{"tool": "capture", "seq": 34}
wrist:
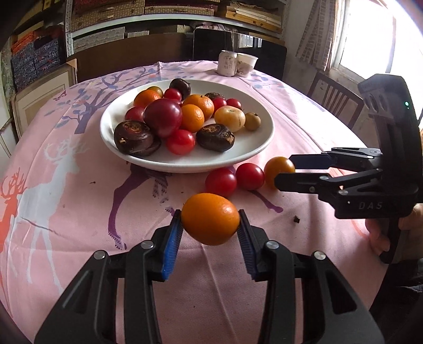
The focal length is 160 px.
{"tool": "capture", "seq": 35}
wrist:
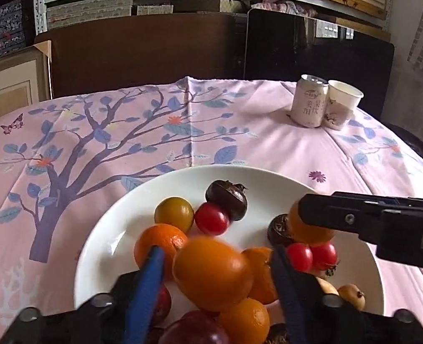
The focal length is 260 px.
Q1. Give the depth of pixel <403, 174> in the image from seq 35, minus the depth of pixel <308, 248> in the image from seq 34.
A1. 0.217 meters.

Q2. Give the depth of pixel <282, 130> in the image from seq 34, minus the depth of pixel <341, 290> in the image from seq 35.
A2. 0.099 meters.

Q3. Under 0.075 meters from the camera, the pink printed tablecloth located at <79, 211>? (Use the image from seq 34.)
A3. No.

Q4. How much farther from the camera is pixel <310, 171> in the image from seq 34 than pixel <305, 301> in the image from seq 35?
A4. 0.123 meters.

